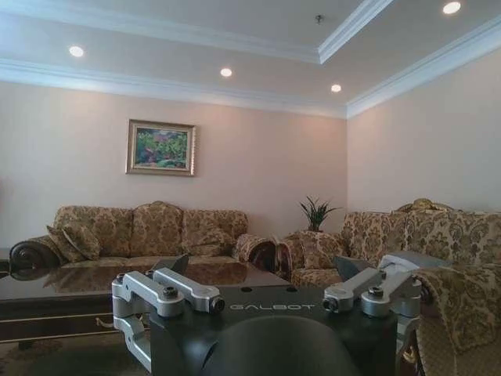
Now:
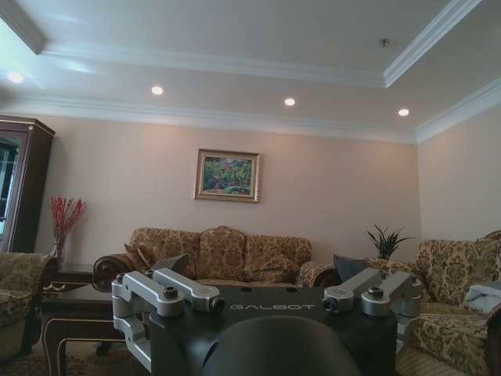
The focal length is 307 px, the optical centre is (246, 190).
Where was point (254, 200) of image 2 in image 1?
[190, 174]
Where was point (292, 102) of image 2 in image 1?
[229, 72]
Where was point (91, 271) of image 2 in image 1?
[7, 258]
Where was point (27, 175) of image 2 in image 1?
out of view
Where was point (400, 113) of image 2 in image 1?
[333, 88]
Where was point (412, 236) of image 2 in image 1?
[339, 207]
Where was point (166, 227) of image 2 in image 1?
[95, 204]
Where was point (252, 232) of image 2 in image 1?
[188, 206]
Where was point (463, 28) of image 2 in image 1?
[390, 13]
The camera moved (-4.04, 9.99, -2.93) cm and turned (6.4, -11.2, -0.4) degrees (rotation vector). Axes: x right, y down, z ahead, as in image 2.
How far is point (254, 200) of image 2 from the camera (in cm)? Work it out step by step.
Same point in image 1: (190, 174)
Lens distortion: small
Corrected for the turn = (190, 174) rotated by (-6.4, 11.2, 0.4) degrees = (251, 208)
Parallax in y = 208 - 200 = 8 px, too small to triangulate
Estimated depth ~ 388.6 cm
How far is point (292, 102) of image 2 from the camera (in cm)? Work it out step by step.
Same point in image 1: (229, 72)
Lens distortion: small
Corrected for the turn = (229, 72) rotated by (-6.4, 11.2, 0.4) degrees = (290, 109)
Parallax in y = 109 - 102 = 7 px, too small to triangulate
Estimated depth ~ 368.2 cm
